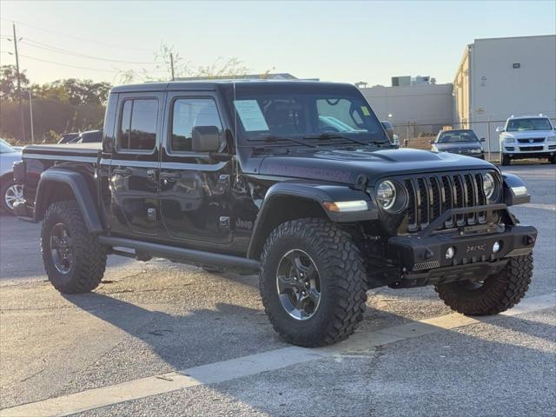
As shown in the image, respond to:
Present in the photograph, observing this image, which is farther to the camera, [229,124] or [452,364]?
[229,124]

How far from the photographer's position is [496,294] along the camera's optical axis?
5.95 meters

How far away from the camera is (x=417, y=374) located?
4703mm

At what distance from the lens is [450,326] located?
5895 millimetres

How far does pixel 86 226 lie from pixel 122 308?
3.32ft

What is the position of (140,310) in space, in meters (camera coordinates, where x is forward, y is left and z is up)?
(6.80, 1.28, -0.95)

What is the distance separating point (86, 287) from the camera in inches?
297

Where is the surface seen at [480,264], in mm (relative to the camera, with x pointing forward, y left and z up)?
(5332, -1483, -410)

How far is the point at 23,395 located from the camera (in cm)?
471

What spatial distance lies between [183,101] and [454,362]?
3.26 m

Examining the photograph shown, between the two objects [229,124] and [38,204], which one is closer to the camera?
[229,124]

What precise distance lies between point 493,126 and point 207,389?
1571 inches

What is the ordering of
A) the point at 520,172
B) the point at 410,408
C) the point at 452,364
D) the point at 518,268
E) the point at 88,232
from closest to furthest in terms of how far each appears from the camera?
the point at 410,408, the point at 452,364, the point at 518,268, the point at 88,232, the point at 520,172

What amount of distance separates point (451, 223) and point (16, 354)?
11.2 feet

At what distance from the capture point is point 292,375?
4754 millimetres

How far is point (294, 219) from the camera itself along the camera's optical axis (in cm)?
564

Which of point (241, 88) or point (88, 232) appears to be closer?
point (241, 88)

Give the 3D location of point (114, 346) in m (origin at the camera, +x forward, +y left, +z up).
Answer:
(5.66, 1.27, -1.07)

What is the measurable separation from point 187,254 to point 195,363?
4.82ft

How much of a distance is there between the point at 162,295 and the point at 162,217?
114 centimetres

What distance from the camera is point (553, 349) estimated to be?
5.18 m

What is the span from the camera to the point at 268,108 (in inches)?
248

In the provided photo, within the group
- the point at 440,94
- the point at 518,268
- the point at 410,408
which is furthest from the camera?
the point at 440,94
